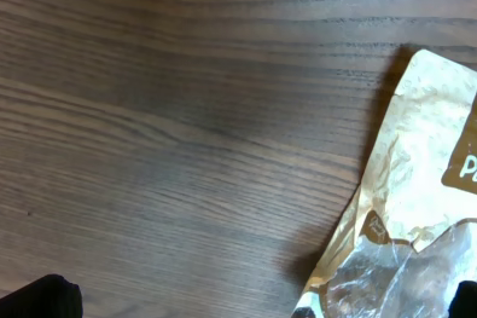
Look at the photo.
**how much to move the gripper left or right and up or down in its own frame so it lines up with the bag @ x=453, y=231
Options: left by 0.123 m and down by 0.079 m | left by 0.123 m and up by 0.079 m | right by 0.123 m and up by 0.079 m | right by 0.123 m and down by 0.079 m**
right by 0.123 m and down by 0.079 m

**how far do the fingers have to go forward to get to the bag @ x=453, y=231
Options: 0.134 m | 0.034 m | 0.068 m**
0.134 m

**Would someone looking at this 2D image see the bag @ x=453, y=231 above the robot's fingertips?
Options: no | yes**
yes

